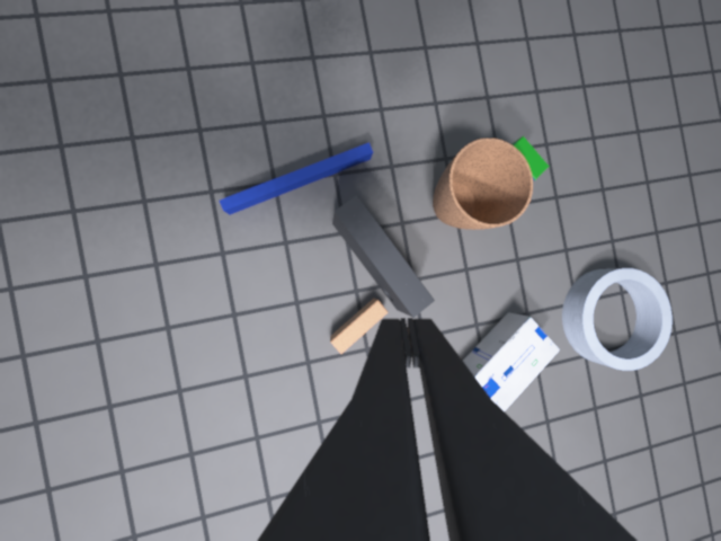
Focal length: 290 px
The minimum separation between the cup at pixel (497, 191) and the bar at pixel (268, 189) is 6.3 cm.
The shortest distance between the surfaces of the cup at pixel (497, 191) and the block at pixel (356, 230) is 5.3 cm.
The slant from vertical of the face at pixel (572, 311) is 0°.
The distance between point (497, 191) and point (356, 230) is 13.7 cm.
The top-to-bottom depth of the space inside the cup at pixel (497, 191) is 6.3 cm.
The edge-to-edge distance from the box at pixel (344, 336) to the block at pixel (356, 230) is 1.0 cm.
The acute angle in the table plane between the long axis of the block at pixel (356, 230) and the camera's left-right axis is 53°.
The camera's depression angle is 83°.
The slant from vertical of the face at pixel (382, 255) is 90°.
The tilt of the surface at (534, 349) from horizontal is 0°.
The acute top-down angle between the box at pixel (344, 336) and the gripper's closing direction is 40°.
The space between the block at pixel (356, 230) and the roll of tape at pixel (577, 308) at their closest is 15.6 cm.
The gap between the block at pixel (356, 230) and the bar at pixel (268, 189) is 3.7 cm.
